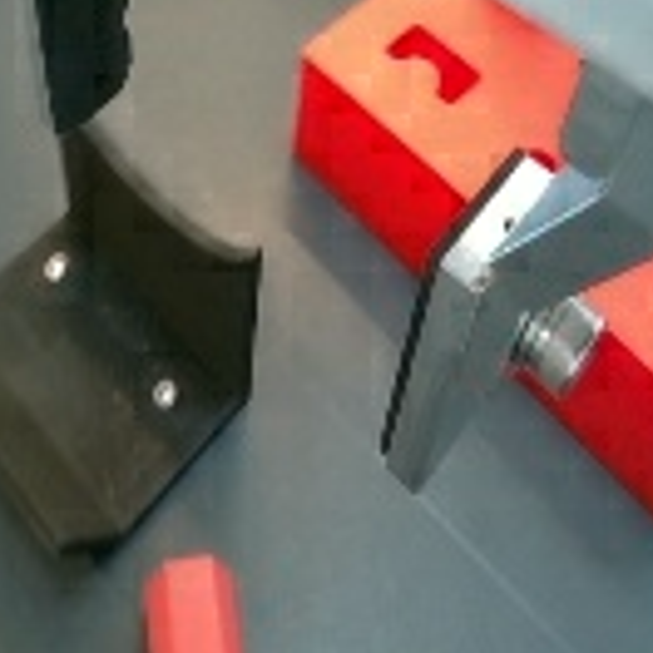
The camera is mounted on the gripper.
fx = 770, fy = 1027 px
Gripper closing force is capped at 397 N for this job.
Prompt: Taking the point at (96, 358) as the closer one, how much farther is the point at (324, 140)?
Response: Around 6.6 centimeters

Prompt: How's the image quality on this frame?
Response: It's soft and low-res, with fine detail smeared, but the main shapes are still readable.

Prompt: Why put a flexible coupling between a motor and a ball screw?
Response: It takes up small shaft misalignments so the bearings don't get side-loaded.

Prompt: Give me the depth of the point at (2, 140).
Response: Around 40.0 centimeters

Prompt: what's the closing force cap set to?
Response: 397 N

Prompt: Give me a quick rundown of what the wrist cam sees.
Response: Two gripper jaws reach in over a plain grey surface, a dark one on the left with two bright screw heads and a grey one on the right with a silver fastener. Behind the right jaw is a red block-like object with a notched recess in its top. Another red piece with flat facets pokes in at the bottom edge.

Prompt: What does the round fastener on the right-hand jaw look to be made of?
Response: It looks like shiny silver metal.

